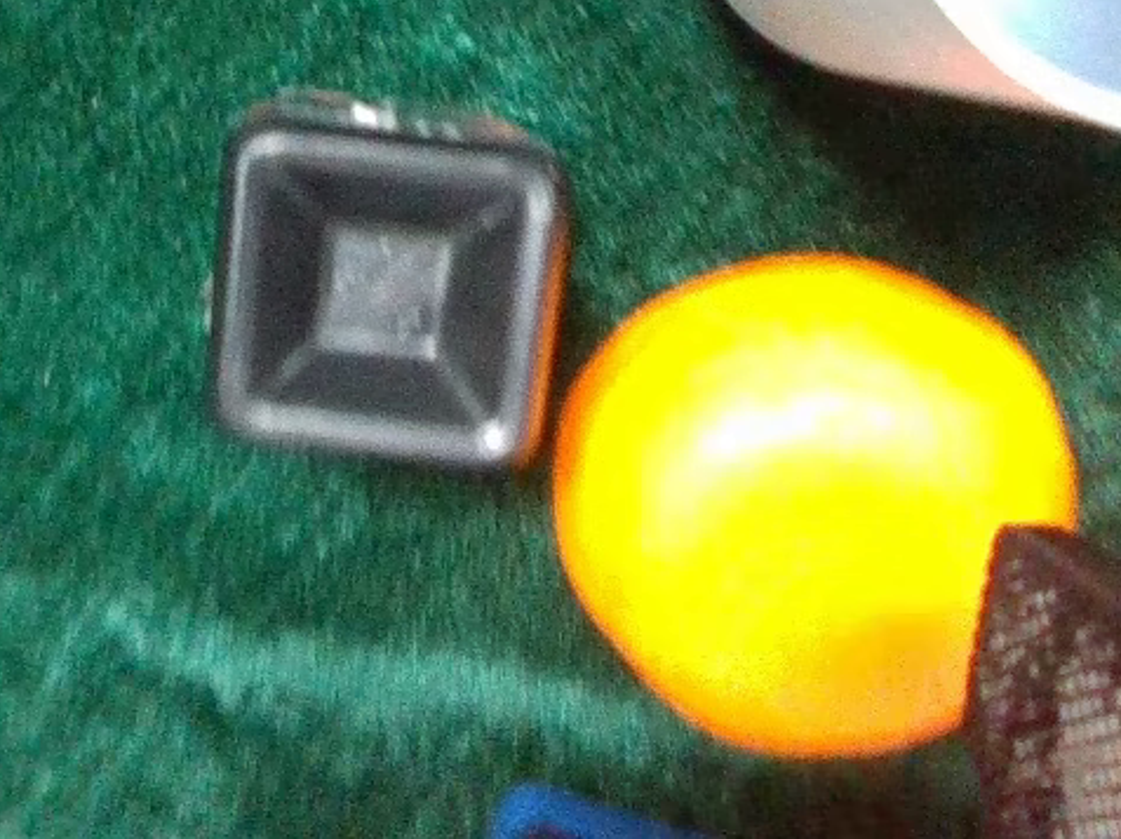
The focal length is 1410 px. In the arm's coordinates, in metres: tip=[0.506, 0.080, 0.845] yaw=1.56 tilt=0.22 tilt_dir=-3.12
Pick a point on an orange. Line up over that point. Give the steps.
Orange: at (797, 450)
Spot straight below the gripper: (414, 471)
Offset right in the picture: about 0.051 m
Offset up in the picture: about -0.003 m
Picture right, in the arm's axes = (cos(yaw), sin(yaw)) = (cos(1.56), sin(1.56)) = (0.011, 1.000)
Picture up, in the arm's axes = (-sin(yaw), cos(yaw)) = (-1.000, 0.011)
Move = offset right * picture right + offset up * picture up = 0.051 * (0.011, 1.000) + (-0.003) * (-1.000, 0.011) = (0.004, 0.051) m
Goal = tip + move = (0.506, 0.080) + (0.004, 0.051) = (0.510, 0.131) m
Distance to move = sqrt(0.004^2 + 0.051^2) = 0.051 m
Lined up already (within 0.02 m)? 0.051 >= 0.02, so no
